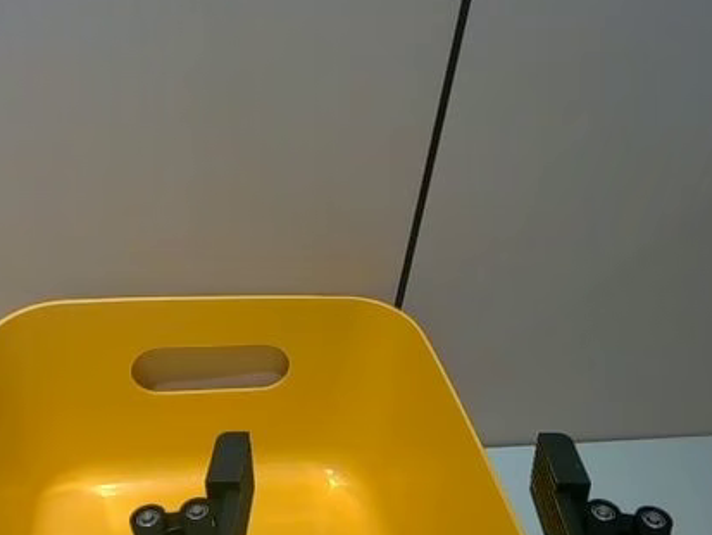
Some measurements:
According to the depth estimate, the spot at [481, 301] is 36.7cm from the camera.
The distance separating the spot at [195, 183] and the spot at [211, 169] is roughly 1.0cm.
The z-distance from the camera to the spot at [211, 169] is 29.7cm.
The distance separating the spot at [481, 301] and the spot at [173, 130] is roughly 18.2cm.
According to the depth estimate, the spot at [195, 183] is 29.9cm from the camera.
